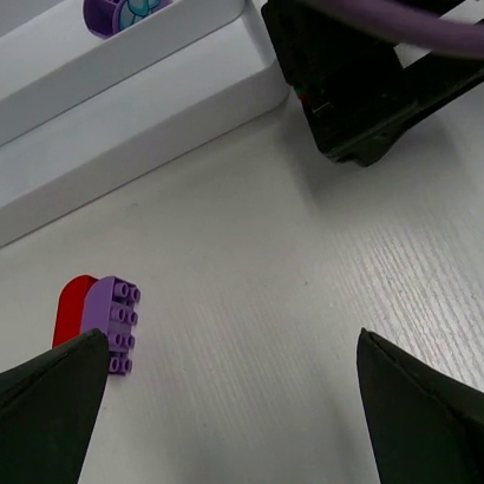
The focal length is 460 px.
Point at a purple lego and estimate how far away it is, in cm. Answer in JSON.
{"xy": [111, 301], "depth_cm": 29.5}
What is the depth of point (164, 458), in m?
0.298
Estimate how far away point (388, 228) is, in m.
0.290
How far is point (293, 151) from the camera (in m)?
0.315
